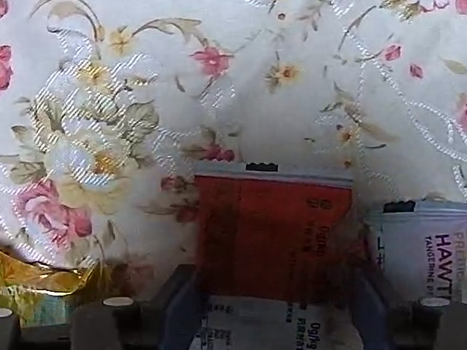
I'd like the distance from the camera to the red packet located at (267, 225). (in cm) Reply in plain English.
In camera coordinates, the red packet located at (267, 225) has a depth of 17 centimetres.
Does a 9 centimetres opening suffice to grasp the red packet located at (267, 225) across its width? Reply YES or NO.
YES
